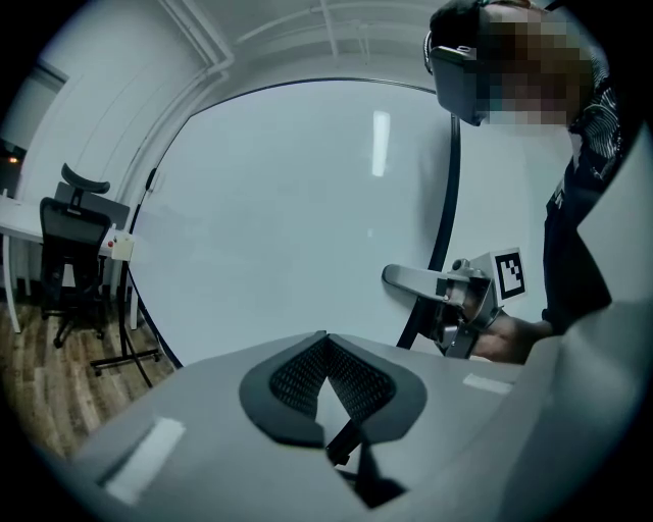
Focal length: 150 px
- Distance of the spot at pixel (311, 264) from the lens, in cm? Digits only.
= 15.1
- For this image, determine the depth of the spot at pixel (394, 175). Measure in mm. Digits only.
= 169
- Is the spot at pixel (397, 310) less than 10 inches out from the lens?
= Yes
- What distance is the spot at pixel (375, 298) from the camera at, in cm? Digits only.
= 17.8
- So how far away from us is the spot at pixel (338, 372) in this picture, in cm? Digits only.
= 9.0
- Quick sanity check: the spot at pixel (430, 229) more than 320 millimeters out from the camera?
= No
